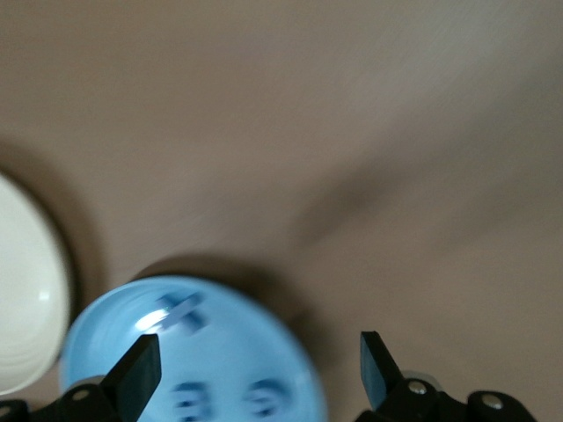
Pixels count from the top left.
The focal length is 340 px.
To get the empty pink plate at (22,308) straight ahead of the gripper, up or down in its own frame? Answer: down
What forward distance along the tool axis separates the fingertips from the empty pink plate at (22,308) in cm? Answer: 11.9
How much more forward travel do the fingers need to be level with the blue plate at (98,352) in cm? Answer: 9.2
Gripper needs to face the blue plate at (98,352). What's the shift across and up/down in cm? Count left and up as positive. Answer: 13.2, -5.9
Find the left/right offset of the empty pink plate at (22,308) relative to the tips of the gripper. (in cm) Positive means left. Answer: 20.8
